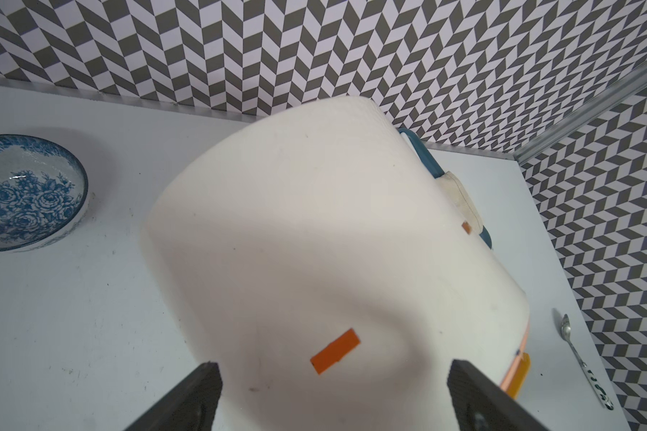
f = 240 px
The side of the gripper that the blue-and-white floral ceramic bowl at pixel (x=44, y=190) is on is the left.
The axial distance from the jaws to the blue-and-white floral ceramic bowl is 204 millimeters.
